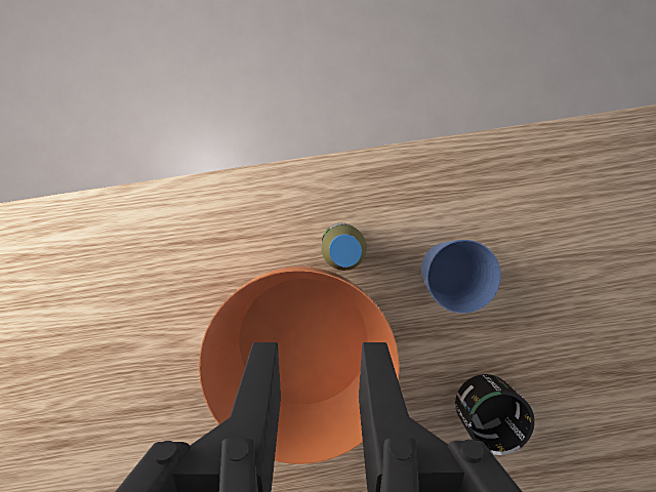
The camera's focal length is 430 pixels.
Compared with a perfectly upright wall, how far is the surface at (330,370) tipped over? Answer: 90°
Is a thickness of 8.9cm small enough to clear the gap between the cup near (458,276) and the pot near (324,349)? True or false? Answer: false
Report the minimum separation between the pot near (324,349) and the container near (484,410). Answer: 9.8cm
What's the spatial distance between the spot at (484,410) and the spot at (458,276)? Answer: 16.7cm
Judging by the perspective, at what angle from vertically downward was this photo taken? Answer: 5°
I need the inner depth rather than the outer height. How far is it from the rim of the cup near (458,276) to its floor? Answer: 5.7cm
